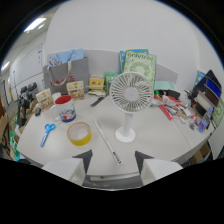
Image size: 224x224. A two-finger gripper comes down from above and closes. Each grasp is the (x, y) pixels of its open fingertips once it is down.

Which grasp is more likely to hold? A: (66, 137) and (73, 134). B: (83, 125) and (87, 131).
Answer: A

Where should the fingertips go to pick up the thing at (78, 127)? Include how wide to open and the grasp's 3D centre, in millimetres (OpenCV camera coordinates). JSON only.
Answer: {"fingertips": [[85, 132], [93, 129]], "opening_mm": 30, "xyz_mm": [-82, 68, 305]}

